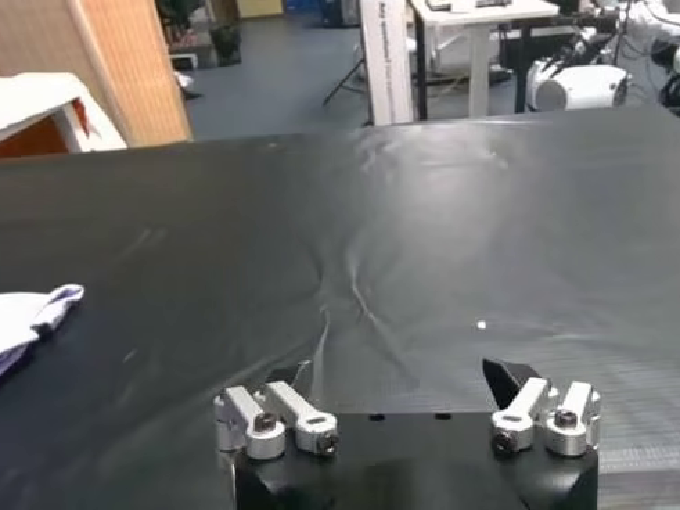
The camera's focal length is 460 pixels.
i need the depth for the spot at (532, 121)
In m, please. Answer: Approximately 0.576 meters.
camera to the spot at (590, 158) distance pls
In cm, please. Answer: Approximately 47.7 centimeters.
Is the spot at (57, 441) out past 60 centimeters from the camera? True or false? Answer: False.
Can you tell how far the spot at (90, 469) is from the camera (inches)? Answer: Approximately 10.2 inches.
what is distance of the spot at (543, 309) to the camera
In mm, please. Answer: Approximately 306 millimeters.
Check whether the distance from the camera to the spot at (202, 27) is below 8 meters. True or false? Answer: True.
